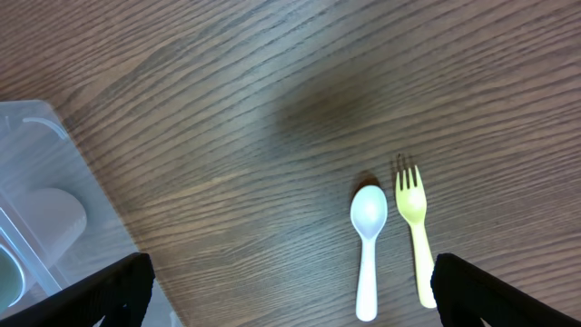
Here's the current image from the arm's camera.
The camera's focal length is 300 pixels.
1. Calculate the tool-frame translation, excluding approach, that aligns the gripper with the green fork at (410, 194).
The gripper should go 10.7 cm to the right and 6.2 cm down.
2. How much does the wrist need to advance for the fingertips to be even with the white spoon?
14.9 cm or so.
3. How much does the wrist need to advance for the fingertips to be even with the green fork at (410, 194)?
15.1 cm or so.
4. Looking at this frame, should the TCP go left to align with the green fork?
nope
